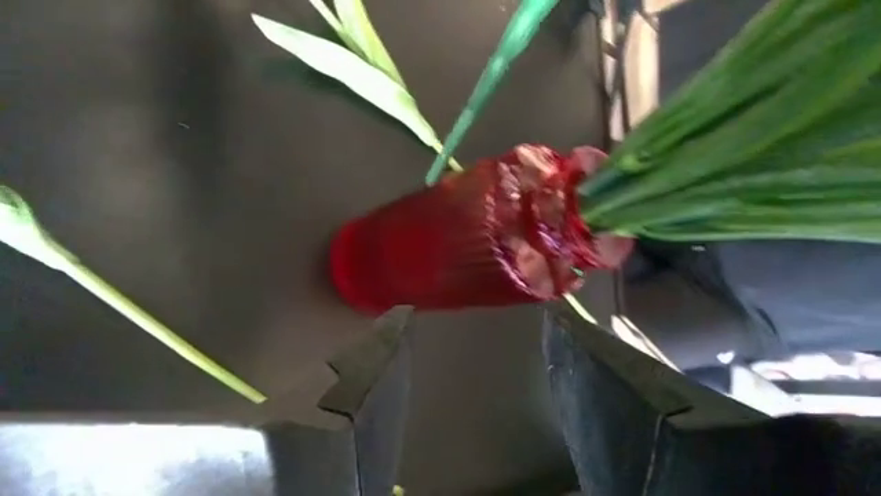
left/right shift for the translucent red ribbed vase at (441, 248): 1.1 centimetres left
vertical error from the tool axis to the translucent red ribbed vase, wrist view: 0.4 centimetres up
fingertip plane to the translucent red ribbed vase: 4.8 centimetres
